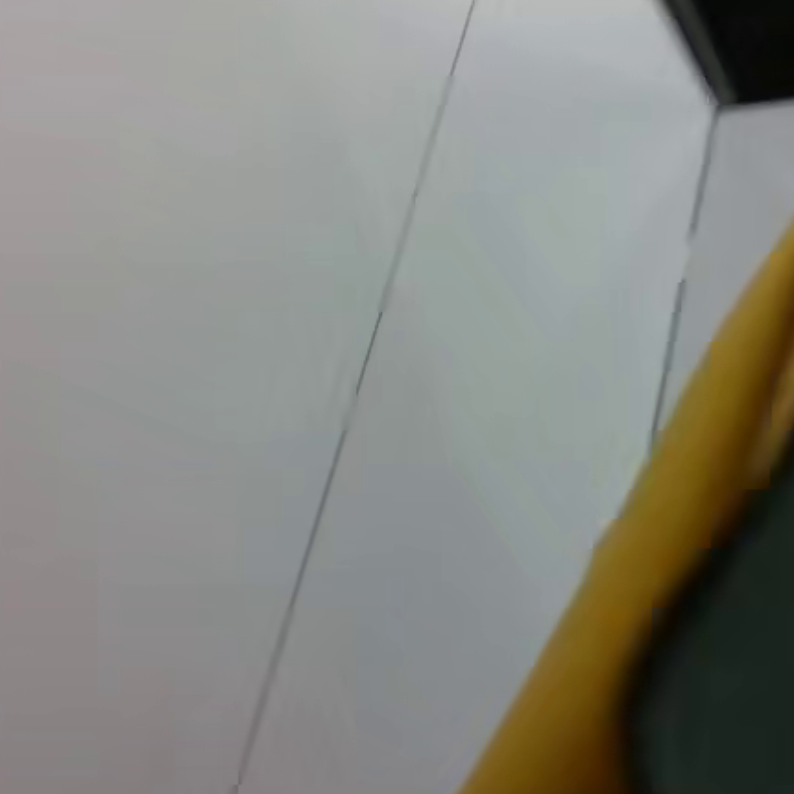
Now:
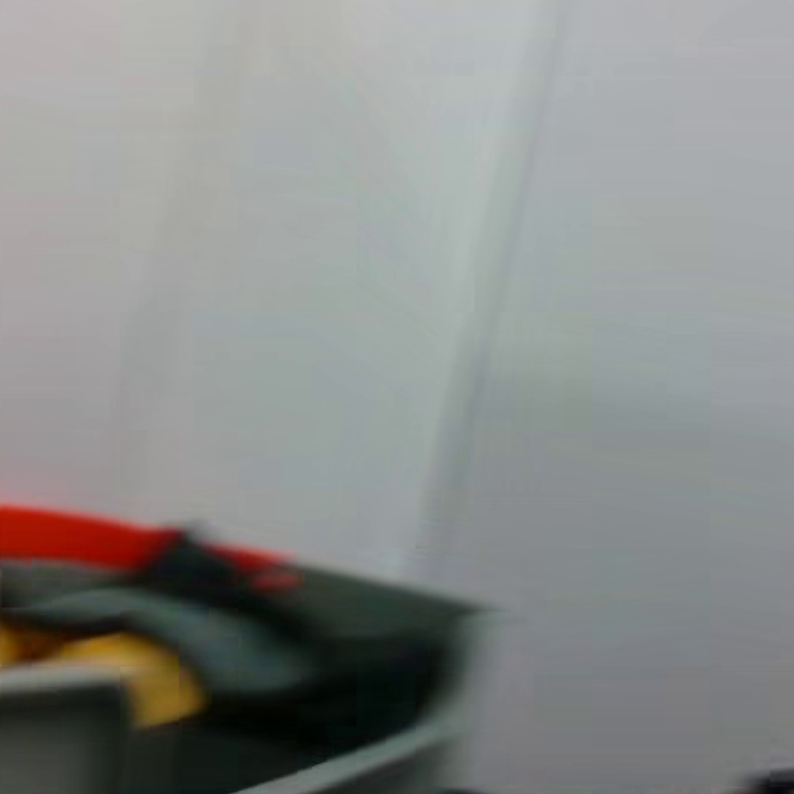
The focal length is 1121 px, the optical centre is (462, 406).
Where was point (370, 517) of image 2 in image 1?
out of view
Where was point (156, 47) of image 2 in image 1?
[320, 429]
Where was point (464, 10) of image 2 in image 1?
[618, 399]
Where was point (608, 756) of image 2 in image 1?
out of view
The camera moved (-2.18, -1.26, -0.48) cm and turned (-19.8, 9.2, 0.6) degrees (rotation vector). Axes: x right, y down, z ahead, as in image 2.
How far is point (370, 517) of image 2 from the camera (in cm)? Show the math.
Same point in image 1: out of view, so can't triangulate
Depth by eye ≈ 92.0 cm
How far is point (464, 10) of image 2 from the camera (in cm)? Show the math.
Same point in image 1: (618, 399)
Lens distortion: small
With the camera's turn undone = (618, 399) rotated by (19.8, -9.2, -0.6) degrees = (437, -5)
Parallax in x = 437 - 464 = -27 px
Pixels from centre = 437 - 462 = -25 px
Depth = (focal length * move right - pixels from centre * move ahead) / parallax = (1121 * (-2.18) - (-25) * (-0.48)) / (-27) = (-2443.78 - 12) / (-27) = -2455.78 / (-27) = 91.0 cm
